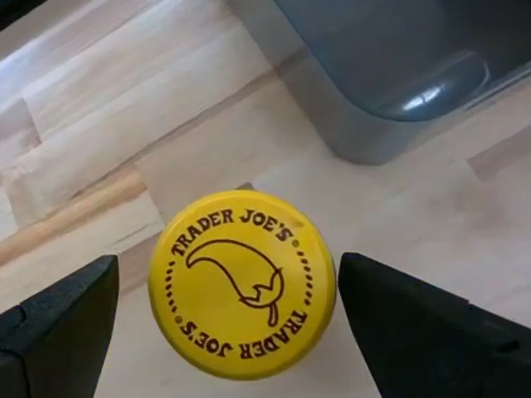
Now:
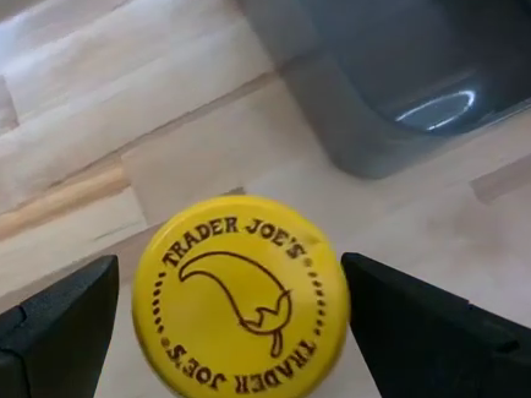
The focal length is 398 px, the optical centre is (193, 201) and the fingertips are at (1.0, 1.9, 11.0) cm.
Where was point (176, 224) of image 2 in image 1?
[181, 219]
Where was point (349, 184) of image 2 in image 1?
[351, 172]
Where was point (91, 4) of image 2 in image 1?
[97, 24]
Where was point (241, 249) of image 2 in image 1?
[237, 236]
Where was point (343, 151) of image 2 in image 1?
[340, 142]
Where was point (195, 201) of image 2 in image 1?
[198, 198]
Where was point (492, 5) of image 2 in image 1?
out of view
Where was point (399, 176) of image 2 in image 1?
[396, 161]
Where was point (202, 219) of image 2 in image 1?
[202, 213]
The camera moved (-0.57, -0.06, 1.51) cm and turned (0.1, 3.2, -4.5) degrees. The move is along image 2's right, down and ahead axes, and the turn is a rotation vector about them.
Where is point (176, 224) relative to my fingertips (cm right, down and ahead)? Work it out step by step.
In image 1: (181, 219)
Lens distortion: small
Corrected for the turn = (181, 219) rotated by (-0.1, -3.2, 4.5) degrees = (157, 218)
Shift in x = 157 - 176 = -19 px
Pixels from centre = 157 - 193 = -36 px
Depth = (focal length * move right - pixels from centre * move ahead) / shift = (398 * (-0.57) - (-36) * 1.51) / (-19) = (-226.86 - (-54.36)) / (-19) = -172.5 / (-19) = 9.1 cm
Right of the camera = (x - centre x) * depth / focal length = (176 - 193) * 9.1 / 398 = -0.4 cm
Down from the camera = (y - centre y) * depth / focal length = (224 - 201) * 9.1 / 398 = 0.5 cm
Offset = (right, down, depth) - fingertips = (-0.4, 0.5, 9.1) - (1.0, 1.9, 11.0) = (-1.4, -1.4, -1.9) cm
Between the fingers? no
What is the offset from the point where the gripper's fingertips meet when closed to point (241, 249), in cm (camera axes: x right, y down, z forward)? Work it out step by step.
In image 1: (237, 236)
Lens distortion: small
Corrected for the turn = (237, 236) rotated by (-0.1, -3.2, 4.5) degrees = (212, 239)
Shift in x = 212 - 241 = -29 px
Pixels from centre = 212 - 193 = 19 px
Depth = (focal length * move right - pixels from centre * move ahead) / shift = (398 * (-0.57) - 19 * 1.51) / (-29) = (-226.86 - 28.69) / (-29) = -255.55 / (-29) = 8.8 cm
Right of the camera = (x - centre x) * depth / focal length = (241 - 193) * 8.8 / 398 = 1.1 cm
Down from the camera = (y - centre y) * depth / focal length = (249 - 201) * 8.8 / 398 = 1.1 cm
Offset = (right, down, depth) - fingertips = (1.1, 1.1, 8.8) - (1.0, 1.9, 11.0) = (0.1, -0.8, -2.2) cm
Between the fingers? maybe
